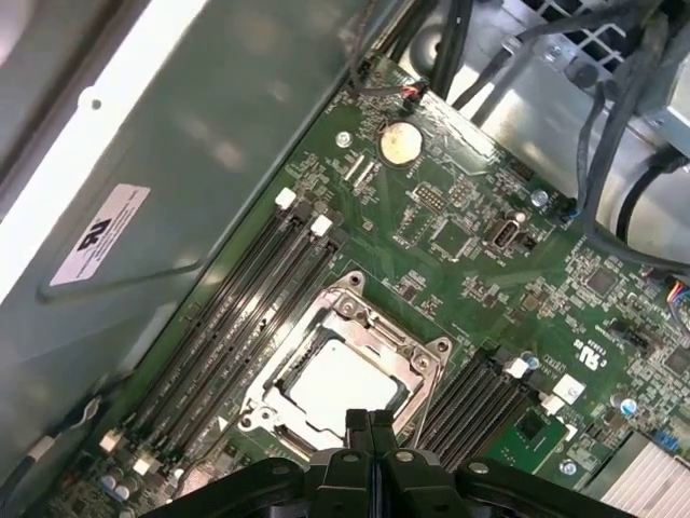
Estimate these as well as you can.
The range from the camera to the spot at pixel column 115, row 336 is 17.6 cm.
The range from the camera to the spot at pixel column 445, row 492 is 9.3 cm.
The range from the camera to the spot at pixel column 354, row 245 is 21.4 cm.
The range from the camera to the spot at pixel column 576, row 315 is 21.5 cm.
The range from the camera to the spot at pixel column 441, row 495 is 9.2 cm.
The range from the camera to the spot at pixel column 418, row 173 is 21.1 cm.
